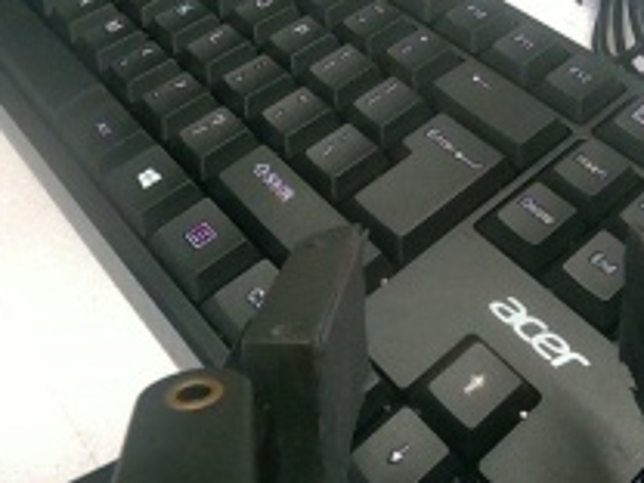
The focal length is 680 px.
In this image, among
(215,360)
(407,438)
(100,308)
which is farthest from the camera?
(100,308)

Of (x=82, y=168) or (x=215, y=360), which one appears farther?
(x=82, y=168)

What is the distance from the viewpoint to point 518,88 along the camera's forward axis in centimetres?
17.1

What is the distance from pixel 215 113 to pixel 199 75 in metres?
0.021

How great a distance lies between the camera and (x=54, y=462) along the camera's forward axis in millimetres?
151

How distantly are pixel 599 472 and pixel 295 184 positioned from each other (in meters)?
0.091

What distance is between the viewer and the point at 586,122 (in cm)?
15.9

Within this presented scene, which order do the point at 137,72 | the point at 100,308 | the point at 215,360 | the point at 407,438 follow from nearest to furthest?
the point at 407,438 → the point at 215,360 → the point at 100,308 → the point at 137,72

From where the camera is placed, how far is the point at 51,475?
15.0 cm

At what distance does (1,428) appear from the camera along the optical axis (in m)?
0.159

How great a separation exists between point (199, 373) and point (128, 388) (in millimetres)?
90

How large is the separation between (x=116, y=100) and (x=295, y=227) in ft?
0.228

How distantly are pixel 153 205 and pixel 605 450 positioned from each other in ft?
0.368

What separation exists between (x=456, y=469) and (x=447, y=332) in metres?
0.027

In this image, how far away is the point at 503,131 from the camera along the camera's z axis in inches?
6.20

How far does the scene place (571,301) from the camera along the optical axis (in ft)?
0.437

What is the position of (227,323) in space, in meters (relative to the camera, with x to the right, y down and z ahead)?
(-0.019, 0.017, 0.143)

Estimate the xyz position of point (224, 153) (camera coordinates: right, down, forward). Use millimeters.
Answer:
(-23, -22, 171)

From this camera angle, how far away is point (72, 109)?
191 mm

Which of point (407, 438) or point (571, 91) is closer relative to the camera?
point (407, 438)

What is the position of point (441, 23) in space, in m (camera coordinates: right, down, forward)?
(0.034, -0.062, 0.188)

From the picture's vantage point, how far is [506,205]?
0.146 meters

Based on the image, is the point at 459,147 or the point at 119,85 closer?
the point at 459,147
